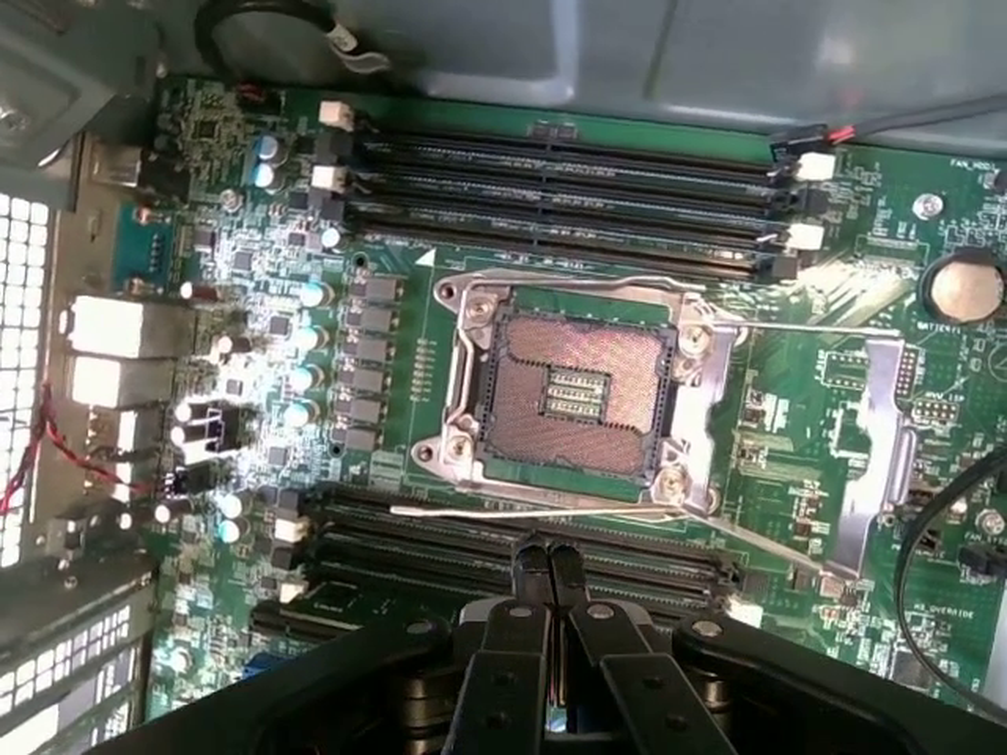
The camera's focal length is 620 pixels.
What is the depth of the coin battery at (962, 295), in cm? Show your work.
True size ≈ 2.3 cm
Edge pixels: (962, 247), (962, 324)
Size in the image = 324 - 247 = 77 px
Distance from the camera = focal length × true size / size in the image = 620 × 2.3 / 77 = 18.5 cm
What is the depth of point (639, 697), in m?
0.078
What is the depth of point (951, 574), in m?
0.194
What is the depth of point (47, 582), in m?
0.201
